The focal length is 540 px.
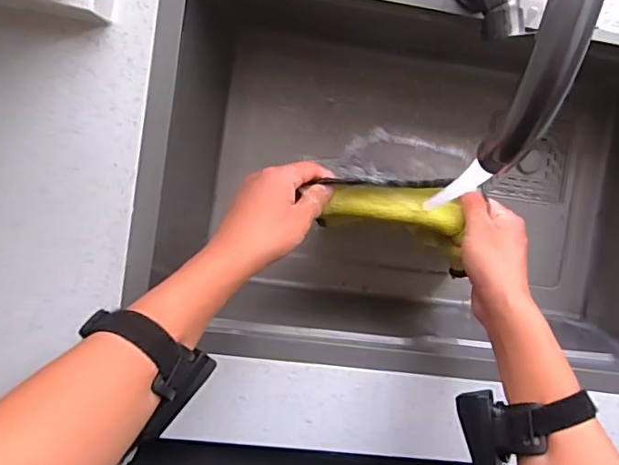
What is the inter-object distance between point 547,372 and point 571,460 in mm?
62

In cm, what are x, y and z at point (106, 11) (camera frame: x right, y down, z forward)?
(-18.1, -20.5, 52.8)

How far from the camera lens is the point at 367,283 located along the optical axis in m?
0.76

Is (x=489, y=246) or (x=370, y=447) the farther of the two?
(x=370, y=447)

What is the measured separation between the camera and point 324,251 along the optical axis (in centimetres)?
75.3

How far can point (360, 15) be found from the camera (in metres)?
0.67

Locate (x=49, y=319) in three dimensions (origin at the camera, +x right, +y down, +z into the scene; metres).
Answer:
(-0.234, 0.079, 0.568)

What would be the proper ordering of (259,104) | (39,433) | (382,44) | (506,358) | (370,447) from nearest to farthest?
(39,433), (506,358), (370,447), (382,44), (259,104)

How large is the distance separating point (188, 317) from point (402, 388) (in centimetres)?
24.9

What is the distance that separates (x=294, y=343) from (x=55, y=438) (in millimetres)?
256

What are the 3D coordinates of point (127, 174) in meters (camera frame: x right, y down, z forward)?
(-0.167, -0.058, 0.556)

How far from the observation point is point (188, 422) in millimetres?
582

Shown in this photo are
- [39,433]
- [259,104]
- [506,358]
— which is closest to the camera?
[39,433]

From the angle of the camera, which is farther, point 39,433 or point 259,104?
point 259,104

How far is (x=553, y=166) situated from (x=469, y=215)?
337 mm

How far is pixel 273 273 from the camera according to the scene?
2.454ft

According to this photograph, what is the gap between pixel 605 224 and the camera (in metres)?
0.71

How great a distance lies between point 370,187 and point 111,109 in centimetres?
25.4

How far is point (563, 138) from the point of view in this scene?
733 mm

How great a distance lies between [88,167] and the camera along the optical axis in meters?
0.55

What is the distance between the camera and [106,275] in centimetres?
56.8

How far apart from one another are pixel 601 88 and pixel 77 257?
2.232 ft

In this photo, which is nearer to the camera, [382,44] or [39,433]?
[39,433]
